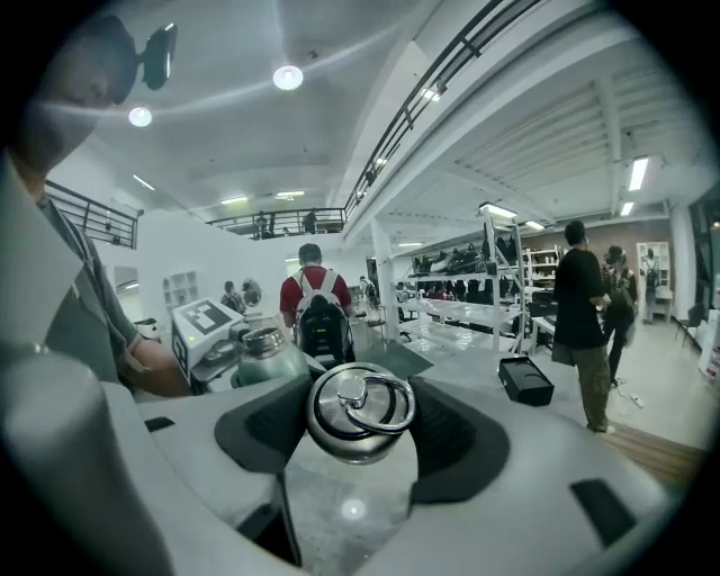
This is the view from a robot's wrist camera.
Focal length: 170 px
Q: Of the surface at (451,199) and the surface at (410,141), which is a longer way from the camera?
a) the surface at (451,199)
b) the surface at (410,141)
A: a) the surface at (451,199)
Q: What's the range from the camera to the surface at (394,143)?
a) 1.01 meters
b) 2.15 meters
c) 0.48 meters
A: b) 2.15 meters
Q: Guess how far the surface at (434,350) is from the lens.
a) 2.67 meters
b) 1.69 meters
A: a) 2.67 meters
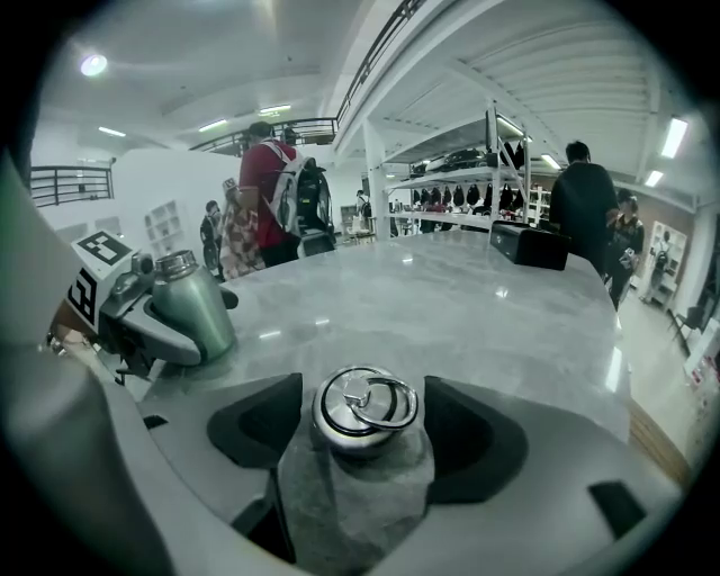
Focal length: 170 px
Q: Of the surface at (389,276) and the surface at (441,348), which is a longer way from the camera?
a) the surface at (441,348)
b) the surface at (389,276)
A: b) the surface at (389,276)
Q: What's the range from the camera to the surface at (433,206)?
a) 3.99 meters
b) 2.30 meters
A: b) 2.30 meters
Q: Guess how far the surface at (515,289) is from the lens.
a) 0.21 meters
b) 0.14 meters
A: a) 0.21 meters
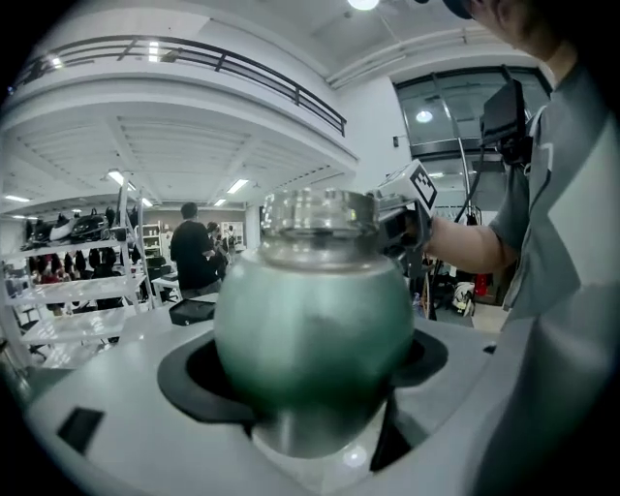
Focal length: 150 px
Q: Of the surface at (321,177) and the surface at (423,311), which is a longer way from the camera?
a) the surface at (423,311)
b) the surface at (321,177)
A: b) the surface at (321,177)
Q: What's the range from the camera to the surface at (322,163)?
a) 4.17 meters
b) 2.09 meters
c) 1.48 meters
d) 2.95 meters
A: d) 2.95 meters
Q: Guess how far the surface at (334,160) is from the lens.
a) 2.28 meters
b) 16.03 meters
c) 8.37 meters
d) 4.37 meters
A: a) 2.28 meters
